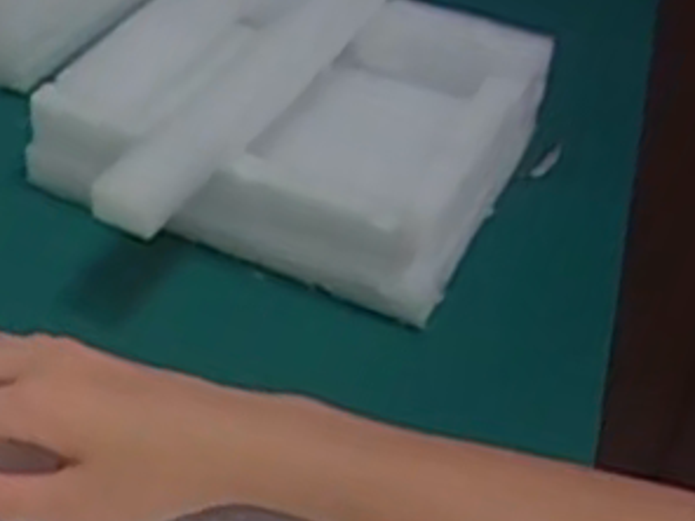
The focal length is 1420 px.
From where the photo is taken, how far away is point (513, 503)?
1.541 ft

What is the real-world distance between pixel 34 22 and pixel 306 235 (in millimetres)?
206

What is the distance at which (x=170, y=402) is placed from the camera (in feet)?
1.49

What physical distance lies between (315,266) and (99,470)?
0.16 m

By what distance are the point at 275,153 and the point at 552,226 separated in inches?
7.00

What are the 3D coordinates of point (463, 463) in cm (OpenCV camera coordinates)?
(3.8, 6.8, 47.7)

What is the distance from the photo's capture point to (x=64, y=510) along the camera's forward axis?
461 mm

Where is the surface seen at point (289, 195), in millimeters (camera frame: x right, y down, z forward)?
(-24, -26, 580)

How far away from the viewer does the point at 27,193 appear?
2.075 ft

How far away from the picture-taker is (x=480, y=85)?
2.259ft

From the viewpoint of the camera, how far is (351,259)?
1.900 feet

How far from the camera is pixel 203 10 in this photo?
701 mm

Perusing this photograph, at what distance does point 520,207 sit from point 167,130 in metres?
0.20

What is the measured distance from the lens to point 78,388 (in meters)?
0.46

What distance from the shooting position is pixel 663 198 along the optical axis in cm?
119.3

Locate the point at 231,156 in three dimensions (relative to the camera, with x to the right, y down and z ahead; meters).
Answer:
(-0.049, -0.044, 0.593)
